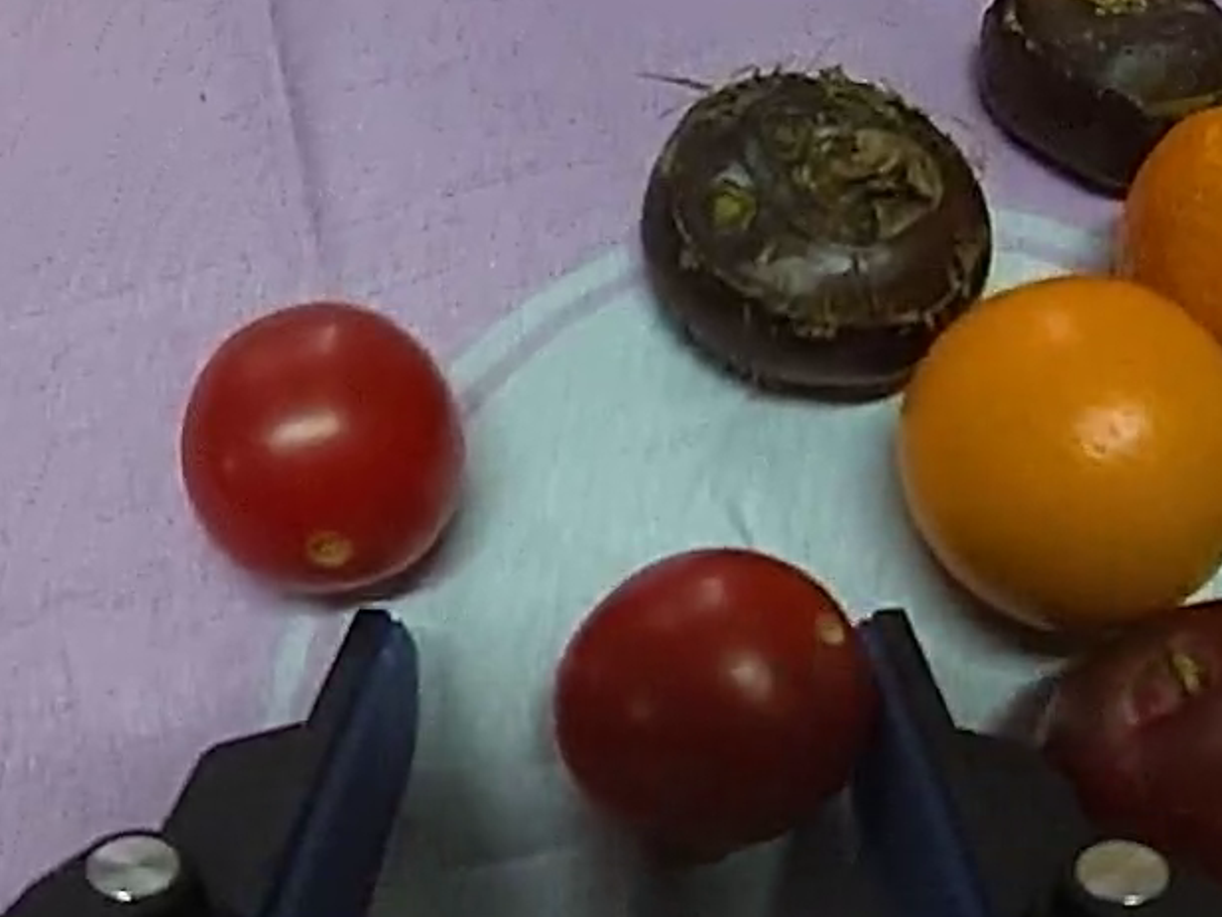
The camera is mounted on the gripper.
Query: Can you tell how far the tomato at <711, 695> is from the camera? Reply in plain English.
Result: Maybe 10.0 cm.
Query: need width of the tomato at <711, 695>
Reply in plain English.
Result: I'd put it at 2.8 cm.
